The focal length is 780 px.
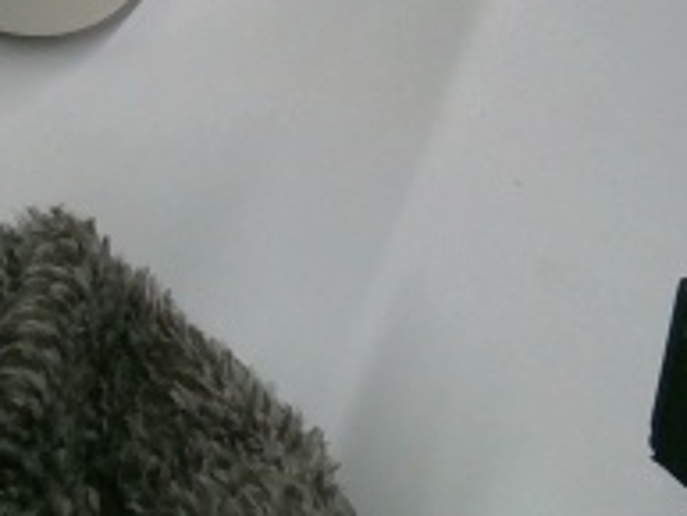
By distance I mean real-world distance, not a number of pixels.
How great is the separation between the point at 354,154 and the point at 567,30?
3.76 inches

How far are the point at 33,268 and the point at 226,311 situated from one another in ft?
0.277

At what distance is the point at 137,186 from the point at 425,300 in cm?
7.8

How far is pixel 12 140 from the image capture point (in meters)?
0.190

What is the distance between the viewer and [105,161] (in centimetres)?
19.3

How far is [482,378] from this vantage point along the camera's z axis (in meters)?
0.188

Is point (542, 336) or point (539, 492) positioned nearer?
point (539, 492)

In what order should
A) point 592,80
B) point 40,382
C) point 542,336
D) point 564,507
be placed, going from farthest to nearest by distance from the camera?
point 592,80 > point 542,336 > point 564,507 > point 40,382

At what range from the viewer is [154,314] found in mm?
111

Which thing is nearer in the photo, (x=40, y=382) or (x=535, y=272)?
(x=40, y=382)

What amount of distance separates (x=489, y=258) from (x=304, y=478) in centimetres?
12.0

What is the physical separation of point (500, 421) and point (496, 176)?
0.237 ft

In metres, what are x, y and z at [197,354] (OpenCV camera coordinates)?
(-0.021, 0.014, 0.107)

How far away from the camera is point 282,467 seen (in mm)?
98

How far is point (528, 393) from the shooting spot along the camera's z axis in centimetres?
18.9

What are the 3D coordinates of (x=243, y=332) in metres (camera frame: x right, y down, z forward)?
(-0.024, 0.017, 0.179)

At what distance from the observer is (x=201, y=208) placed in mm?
193

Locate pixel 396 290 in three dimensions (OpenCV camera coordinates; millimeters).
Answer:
(13, 8, 195)

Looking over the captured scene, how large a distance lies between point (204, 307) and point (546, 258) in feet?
0.301

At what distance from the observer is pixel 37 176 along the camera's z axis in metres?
0.186

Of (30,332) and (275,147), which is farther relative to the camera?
(275,147)

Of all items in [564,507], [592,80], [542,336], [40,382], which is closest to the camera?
[40,382]

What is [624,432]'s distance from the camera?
190mm
